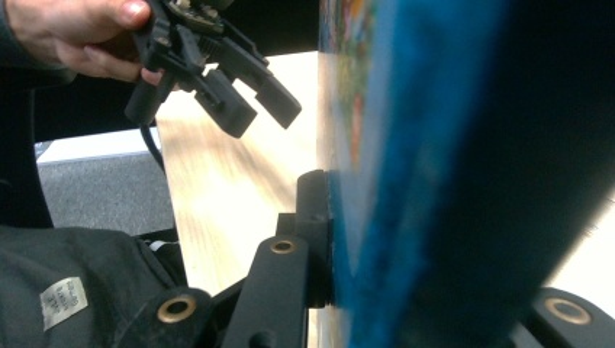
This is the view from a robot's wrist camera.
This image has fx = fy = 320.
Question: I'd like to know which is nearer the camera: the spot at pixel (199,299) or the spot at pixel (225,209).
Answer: spot at pixel (199,299)

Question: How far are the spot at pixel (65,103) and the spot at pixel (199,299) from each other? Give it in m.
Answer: 1.777

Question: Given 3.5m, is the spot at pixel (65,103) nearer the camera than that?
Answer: yes

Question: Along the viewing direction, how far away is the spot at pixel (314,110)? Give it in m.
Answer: 0.390

